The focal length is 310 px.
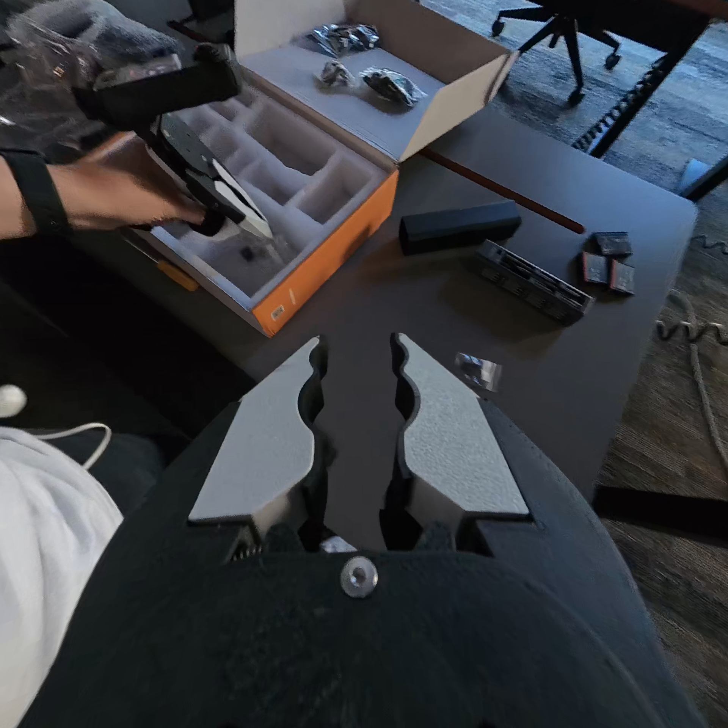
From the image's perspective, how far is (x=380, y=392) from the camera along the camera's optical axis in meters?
0.415

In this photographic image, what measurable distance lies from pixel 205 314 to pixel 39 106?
0.523 m

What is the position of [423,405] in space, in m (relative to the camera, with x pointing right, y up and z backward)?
(0.018, -0.012, -0.092)

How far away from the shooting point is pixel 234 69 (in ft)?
0.819

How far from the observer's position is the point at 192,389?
38.6 centimetres

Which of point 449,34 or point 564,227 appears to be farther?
point 449,34

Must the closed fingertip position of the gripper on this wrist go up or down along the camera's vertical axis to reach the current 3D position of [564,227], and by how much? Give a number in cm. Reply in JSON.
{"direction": "up", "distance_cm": 21.3}

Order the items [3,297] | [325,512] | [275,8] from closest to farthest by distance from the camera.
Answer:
[325,512]
[3,297]
[275,8]

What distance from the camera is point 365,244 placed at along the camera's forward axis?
19.05 inches

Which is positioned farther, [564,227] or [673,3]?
[673,3]

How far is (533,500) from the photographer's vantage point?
0.066 meters

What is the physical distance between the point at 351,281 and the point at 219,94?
0.253m

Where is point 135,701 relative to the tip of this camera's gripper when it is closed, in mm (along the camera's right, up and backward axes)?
(-27, -56, 115)

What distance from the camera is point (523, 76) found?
5.314ft

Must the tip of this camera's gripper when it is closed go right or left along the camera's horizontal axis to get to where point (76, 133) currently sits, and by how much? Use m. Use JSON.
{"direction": "left", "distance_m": 0.492}

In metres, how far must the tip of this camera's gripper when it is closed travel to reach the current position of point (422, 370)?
0.053

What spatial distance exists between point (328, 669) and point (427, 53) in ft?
2.668

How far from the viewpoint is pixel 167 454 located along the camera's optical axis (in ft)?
1.278

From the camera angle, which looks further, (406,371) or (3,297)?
(3,297)

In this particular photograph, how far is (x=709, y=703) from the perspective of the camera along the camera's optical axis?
0.881 meters

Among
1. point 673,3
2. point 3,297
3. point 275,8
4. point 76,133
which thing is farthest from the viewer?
point 673,3

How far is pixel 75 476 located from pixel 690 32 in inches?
63.30

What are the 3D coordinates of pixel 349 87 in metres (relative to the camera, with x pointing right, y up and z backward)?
(-0.024, 0.440, -0.486)

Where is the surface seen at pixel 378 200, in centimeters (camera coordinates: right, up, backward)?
(2.0, 23.0, -42.8)

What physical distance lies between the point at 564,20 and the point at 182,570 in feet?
7.764

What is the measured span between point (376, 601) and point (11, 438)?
38.8 cm

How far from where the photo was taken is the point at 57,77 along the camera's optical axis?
1.770 ft
